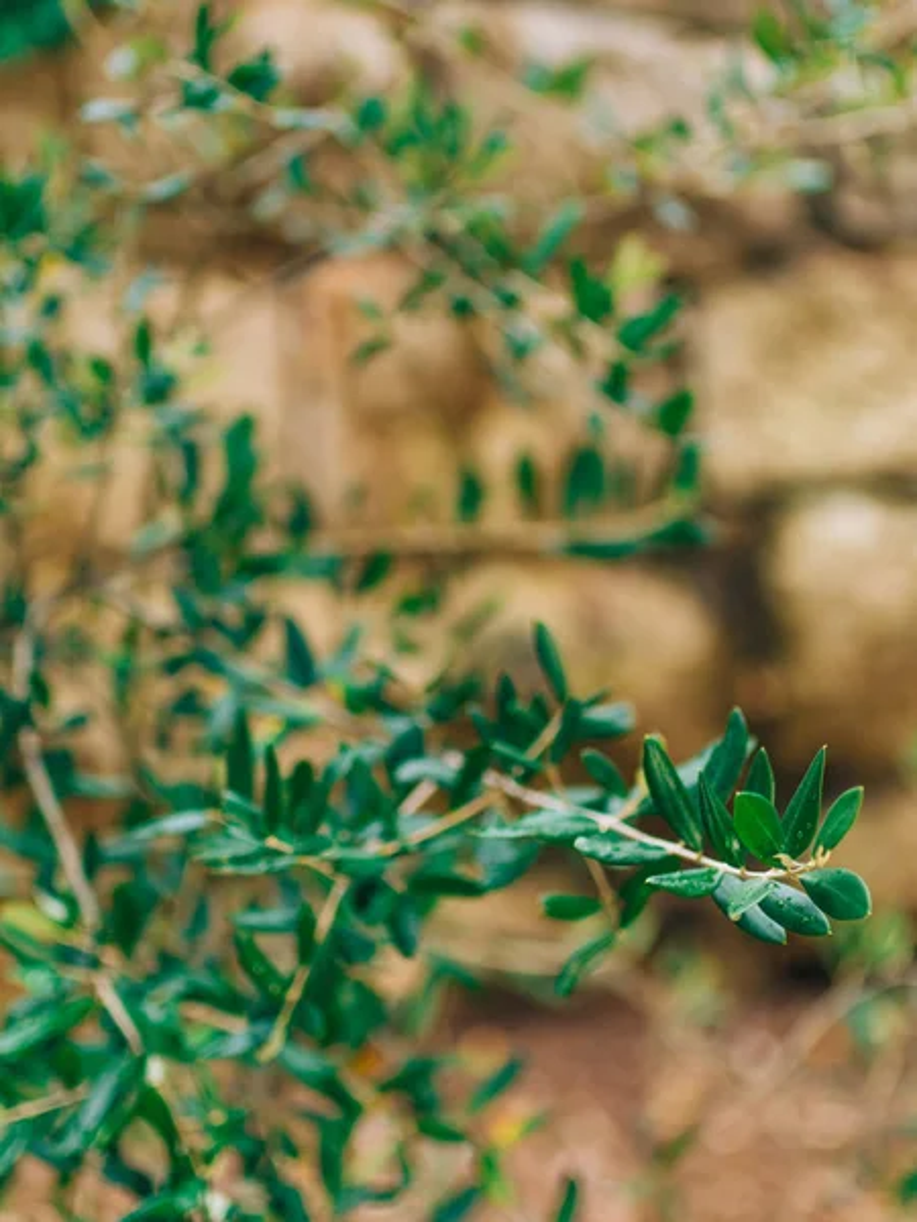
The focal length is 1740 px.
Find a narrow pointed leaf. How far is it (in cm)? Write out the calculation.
Position in the image: (671, 795)
Endpoints: (644, 740), (697, 850)
Size in pixels = sqrt((697 - 644)^2 + (850 - 740)^2) = 122 px
True size ≈ 4.2 cm
Distance from the camera = focal length * true size / size in pixels = 1740 * 4.2 / 122 = 59.9 cm
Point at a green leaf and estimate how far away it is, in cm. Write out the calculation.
Position in the image: (543, 827)
Endpoints: (477, 834), (596, 825)
Size in pixels = sqrt((596 - 477)^2 + (834 - 825)^2) = 119 px
True size ≈ 4.2 cm
Distance from the camera = focal length * true size / size in pixels = 1740 * 4.2 / 119 = 61.4 cm
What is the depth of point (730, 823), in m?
0.574
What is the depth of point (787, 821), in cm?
56.6
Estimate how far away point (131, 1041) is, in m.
0.740
